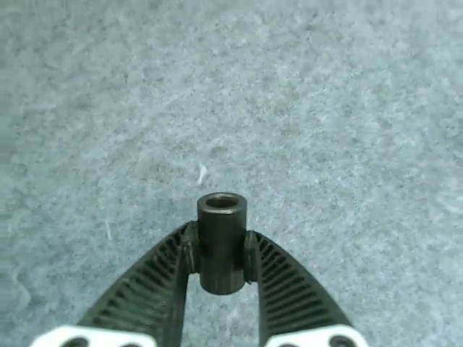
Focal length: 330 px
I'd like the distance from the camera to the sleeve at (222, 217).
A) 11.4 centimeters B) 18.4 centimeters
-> A) 11.4 centimeters
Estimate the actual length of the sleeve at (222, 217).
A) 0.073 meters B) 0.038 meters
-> B) 0.038 meters
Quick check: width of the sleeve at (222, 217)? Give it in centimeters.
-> 1.6 centimeters
